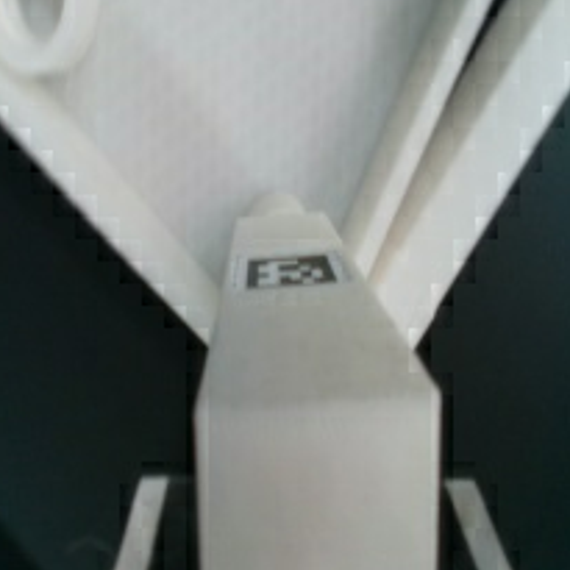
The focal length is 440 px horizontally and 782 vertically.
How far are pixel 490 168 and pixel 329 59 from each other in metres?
0.065

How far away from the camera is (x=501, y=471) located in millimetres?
215

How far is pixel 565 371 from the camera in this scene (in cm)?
21.1

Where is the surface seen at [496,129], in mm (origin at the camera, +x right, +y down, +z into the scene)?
(78, -32, 163)

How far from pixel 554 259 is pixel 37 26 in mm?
223

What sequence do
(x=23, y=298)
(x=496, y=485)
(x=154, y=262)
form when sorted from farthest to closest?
(x=496, y=485) > (x=23, y=298) > (x=154, y=262)

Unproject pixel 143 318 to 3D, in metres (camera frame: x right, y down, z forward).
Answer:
(-0.061, 0.008, 0.187)

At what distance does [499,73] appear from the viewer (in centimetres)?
16.3

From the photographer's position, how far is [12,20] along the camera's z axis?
15.2 centimetres

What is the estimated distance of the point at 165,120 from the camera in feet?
0.571

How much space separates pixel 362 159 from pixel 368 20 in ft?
0.102

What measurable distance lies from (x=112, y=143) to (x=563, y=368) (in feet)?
0.689

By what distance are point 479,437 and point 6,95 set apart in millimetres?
211

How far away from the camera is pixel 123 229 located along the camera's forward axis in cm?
15.6

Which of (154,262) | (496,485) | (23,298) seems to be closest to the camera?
(154,262)

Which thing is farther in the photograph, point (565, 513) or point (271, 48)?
point (565, 513)

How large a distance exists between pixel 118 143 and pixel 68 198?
0.080ft

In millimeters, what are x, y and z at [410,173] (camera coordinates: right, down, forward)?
(46, -23, 161)

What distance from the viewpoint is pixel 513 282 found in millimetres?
201

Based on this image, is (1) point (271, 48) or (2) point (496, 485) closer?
(1) point (271, 48)

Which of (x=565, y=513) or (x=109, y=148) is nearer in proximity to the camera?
(x=109, y=148)

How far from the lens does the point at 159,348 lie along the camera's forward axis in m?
0.190

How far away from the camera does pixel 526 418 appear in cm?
21.2
